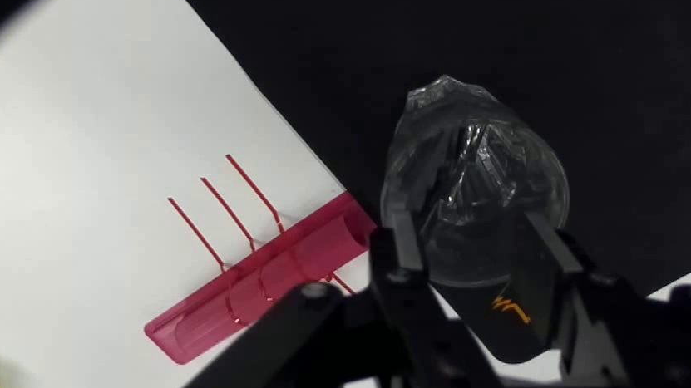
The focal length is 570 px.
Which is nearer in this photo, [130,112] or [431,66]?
[431,66]

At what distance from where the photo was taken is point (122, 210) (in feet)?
1.28

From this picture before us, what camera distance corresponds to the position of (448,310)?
40.2cm

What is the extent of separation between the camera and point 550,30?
1.050ft

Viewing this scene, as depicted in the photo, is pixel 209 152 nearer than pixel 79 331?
Yes

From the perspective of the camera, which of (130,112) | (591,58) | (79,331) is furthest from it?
(79,331)

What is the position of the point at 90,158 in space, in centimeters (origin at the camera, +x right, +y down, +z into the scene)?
(-16.7, -2.4, 37.5)

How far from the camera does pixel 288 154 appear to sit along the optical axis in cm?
36.4

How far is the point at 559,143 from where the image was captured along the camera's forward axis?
347 millimetres

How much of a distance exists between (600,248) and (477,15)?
17.6 centimetres

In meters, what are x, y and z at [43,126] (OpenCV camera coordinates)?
(-0.193, -0.043, 0.368)

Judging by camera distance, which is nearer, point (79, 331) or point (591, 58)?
point (591, 58)

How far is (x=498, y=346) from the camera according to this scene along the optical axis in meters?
0.41

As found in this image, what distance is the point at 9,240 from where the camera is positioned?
0.41 meters

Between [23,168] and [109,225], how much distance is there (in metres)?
0.07

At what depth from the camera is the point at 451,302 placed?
0.40 metres

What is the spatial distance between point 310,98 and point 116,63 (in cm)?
12.0

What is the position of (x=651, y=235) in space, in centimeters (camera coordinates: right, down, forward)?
(20.0, 2.7, 37.0)

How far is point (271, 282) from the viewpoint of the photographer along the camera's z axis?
0.38m

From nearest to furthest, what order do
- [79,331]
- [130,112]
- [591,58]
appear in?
[591,58] < [130,112] < [79,331]

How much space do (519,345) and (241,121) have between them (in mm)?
252

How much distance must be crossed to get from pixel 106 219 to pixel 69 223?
2.8cm

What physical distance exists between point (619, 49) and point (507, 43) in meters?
0.06
